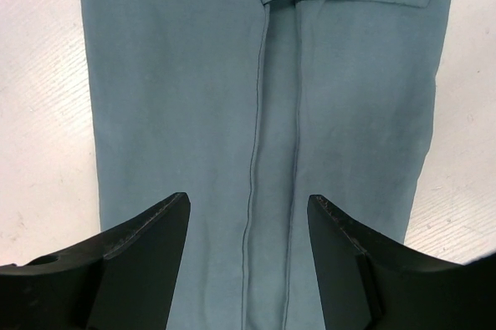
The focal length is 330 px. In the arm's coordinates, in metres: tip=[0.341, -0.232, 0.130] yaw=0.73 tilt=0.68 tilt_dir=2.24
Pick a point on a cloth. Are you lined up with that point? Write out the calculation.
Cloth: at (258, 83)
Going straight down, the gripper lands at: (246, 157)
Gap right in the image: about 0.009 m
Gap up in the image: about 0.056 m
Image right, in the arm's axes = (cos(yaw), sin(yaw)) = (cos(0.73), sin(0.73)) = (0.745, 0.667)
Image up, in the arm's axes = (-sin(yaw), cos(yaw)) = (-0.667, 0.745)
Move = gap right * image right + gap up * image up = 0.009 * (0.745, 0.667) + 0.056 * (-0.667, 0.745) = (-0.031, 0.048) m
Target = tip + move = (0.341, -0.232) + (-0.031, 0.048) = (0.310, -0.184) m
Distance to move = sqrt((-0.031)^2 + 0.048^2) = 0.057 m
Lined up (within 0.02 m)? 0.057 >= 0.02, so no
